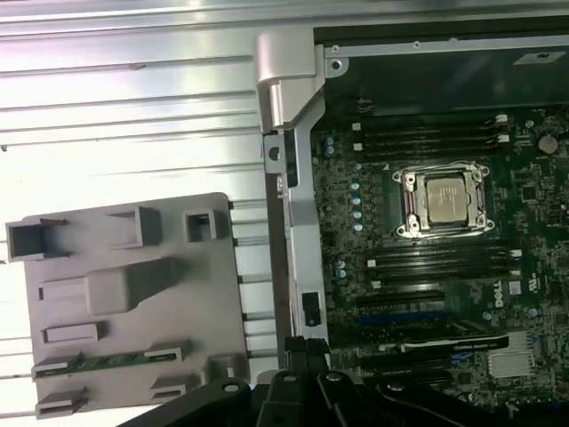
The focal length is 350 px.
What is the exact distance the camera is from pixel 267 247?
1.225ft

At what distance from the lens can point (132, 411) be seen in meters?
0.362

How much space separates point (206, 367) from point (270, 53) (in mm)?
282

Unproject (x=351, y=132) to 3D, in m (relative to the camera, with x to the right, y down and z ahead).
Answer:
(0.070, -0.087, 0.357)

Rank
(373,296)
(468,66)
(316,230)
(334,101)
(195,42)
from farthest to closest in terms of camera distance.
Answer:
(195,42)
(373,296)
(334,101)
(468,66)
(316,230)

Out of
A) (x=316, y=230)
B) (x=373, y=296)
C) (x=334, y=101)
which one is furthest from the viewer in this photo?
(x=373, y=296)

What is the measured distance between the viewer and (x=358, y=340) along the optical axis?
300 millimetres

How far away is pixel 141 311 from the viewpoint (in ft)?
1.190

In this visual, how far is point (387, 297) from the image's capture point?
1.164 ft

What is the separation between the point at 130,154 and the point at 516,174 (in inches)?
16.06

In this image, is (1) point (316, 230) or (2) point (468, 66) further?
(2) point (468, 66)

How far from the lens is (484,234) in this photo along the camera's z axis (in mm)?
360

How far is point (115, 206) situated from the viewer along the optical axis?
14.40 inches

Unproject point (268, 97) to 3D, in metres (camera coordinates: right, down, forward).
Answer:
(-0.009, -0.079, 0.231)

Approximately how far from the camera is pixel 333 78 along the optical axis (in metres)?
0.216

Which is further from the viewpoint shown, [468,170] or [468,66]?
[468,170]

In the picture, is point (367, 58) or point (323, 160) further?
point (323, 160)

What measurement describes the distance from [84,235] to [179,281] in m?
0.111

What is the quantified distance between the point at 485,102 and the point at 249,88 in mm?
241

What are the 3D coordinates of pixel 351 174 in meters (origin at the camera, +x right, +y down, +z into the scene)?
(0.070, -0.045, 0.360)

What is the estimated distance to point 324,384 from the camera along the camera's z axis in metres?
0.108

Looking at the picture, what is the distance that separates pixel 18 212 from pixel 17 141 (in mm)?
76

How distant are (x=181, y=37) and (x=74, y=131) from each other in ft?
0.504
